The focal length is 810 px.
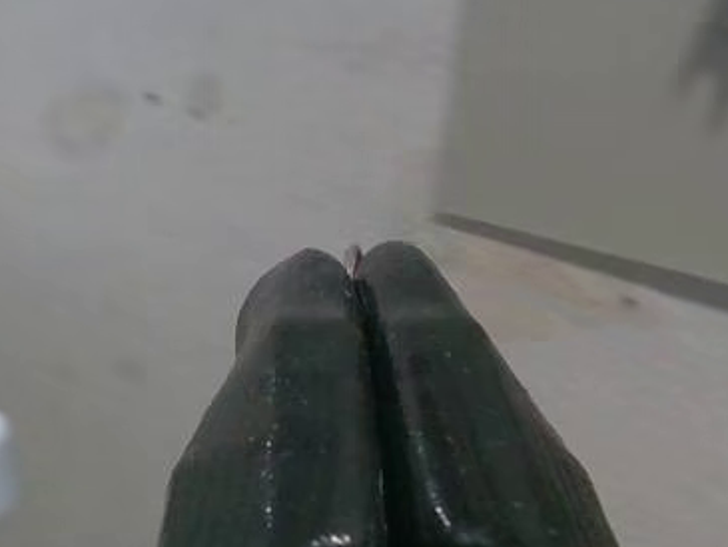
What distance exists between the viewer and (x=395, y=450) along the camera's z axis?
0.218ft

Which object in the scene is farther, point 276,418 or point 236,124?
point 236,124

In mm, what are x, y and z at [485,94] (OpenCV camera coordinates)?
(51, -77, 351)

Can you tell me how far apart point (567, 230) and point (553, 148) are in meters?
0.035

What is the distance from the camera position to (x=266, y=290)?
89 mm

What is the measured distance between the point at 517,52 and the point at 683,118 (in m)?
0.070

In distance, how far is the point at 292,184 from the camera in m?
0.421

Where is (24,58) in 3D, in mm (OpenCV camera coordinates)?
(-226, -143, 512)

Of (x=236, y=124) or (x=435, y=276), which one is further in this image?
(x=236, y=124)

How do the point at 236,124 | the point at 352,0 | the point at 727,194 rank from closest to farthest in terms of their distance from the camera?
the point at 727,194
the point at 352,0
the point at 236,124

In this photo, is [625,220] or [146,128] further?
[146,128]

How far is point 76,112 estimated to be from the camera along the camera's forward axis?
49.7cm

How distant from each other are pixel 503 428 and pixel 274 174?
369 mm

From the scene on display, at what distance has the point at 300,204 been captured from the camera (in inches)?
16.59

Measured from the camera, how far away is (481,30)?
344 mm

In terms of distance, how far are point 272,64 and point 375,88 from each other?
0.063 meters

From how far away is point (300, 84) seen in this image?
0.402 metres

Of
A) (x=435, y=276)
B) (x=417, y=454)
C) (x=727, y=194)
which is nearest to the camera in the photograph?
(x=417, y=454)

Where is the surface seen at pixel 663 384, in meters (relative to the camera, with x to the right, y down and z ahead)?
(0.120, 0.044, 0.343)

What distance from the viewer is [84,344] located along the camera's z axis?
1.812ft

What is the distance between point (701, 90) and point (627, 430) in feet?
0.469

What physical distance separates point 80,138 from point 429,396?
481 mm

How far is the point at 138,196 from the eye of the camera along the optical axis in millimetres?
486
